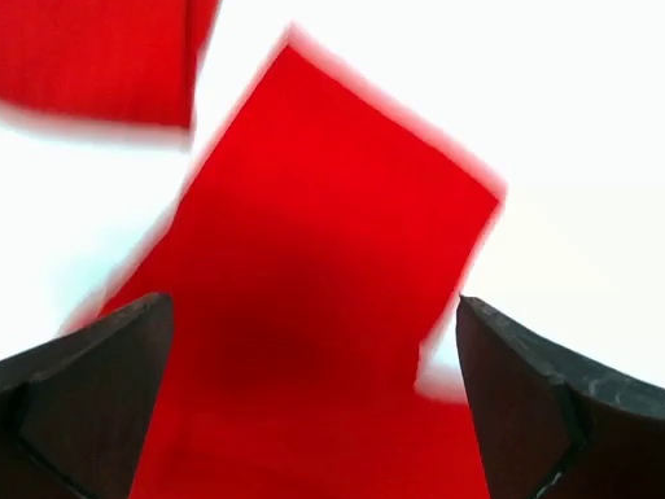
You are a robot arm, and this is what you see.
[request] Camera distance of the spot at x=274, y=328? Give it in m.
[reply] 0.296
[request] Give the depth of the spot at x=587, y=414 relative to the camera. Give it in m.
[reply] 0.072
[request] Is the spot at x=560, y=401 nearer the camera than the spot at x=42, y=267, or is it the reverse?
[reply] spot at x=560, y=401
